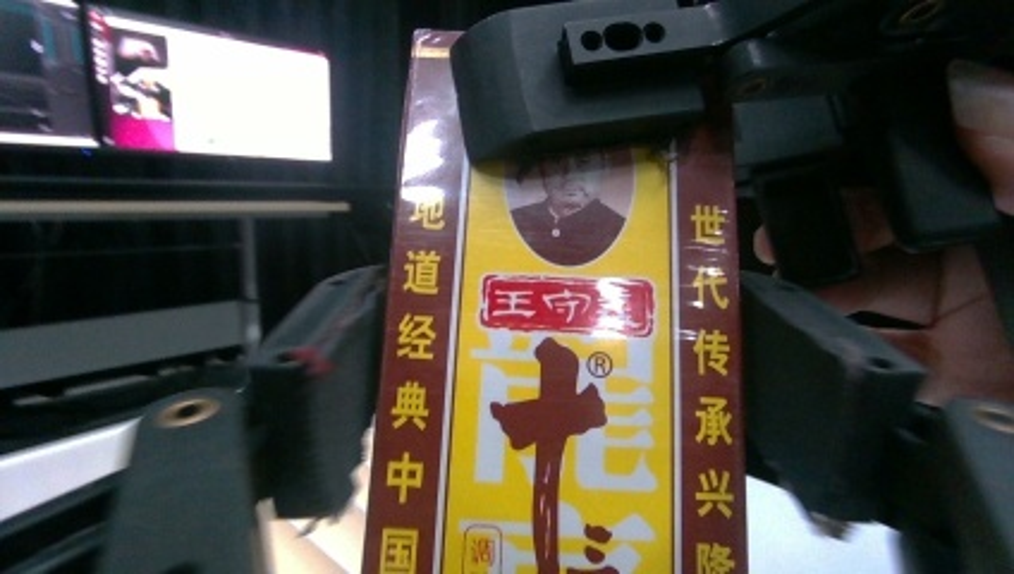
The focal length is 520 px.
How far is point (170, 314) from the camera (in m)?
1.596
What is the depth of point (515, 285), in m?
0.077
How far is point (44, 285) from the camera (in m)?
1.512
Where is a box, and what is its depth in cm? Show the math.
Location: (558, 431)
Endpoints: (388, 302), (737, 302)
Apparent size = 737 − 388 = 349 px
True size ≈ 5.2 cm
Distance from the camera = focal length × true size ÷ apparent size = 520 × 5.2 ÷ 349 = 7.7 cm
